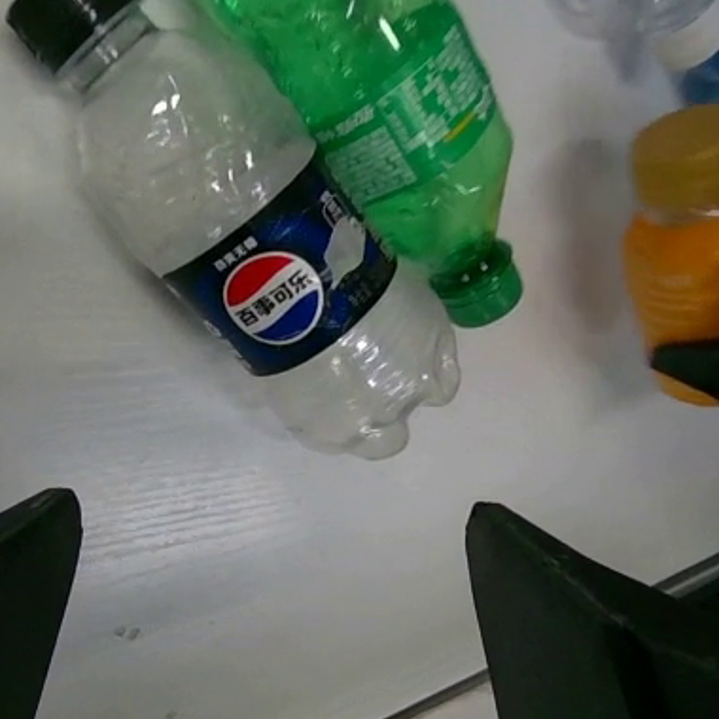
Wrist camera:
Q: Ignoring left-right and up-down, how far ahead of the fingers along the tool axis is the green plastic bottle located at (368, 48)? Roughly is fine.
A: Around 12 cm
Q: you're the gripper. is the blue label located at (301, 271) less than 9 cm from your fingertips?
A: Yep
Q: In the left-right direction, how far is the green plastic bottle located at (368, 48) from the fingers? Roughly is fine.
A: Right: 2 cm
